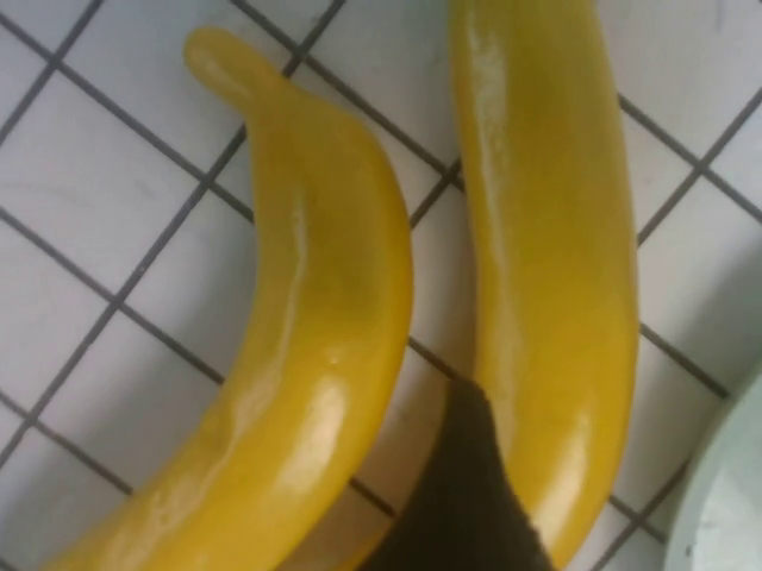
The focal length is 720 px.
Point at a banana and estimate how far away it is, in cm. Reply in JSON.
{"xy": [532, 86], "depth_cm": 16.3}
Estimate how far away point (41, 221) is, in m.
0.21
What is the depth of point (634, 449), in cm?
20.9
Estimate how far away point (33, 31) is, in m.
0.20
